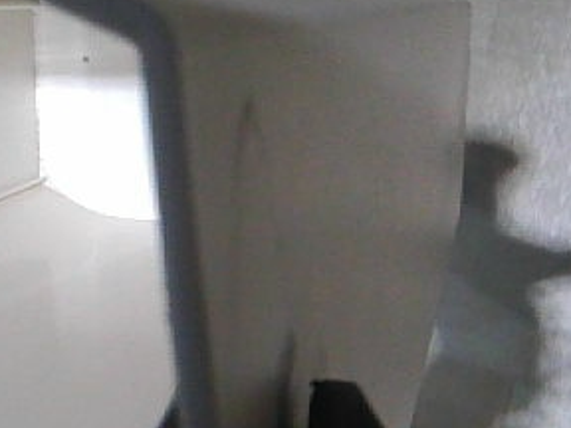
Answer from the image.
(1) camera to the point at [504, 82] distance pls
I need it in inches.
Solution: ~31.1 inches
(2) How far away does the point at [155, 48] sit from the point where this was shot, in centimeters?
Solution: ~6.5 centimeters
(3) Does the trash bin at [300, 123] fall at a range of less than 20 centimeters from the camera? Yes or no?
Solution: yes
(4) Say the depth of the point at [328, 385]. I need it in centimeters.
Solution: ~11.3 centimeters
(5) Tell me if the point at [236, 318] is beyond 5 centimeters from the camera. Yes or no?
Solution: yes
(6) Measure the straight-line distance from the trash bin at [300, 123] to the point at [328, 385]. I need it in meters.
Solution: ~0.033 meters
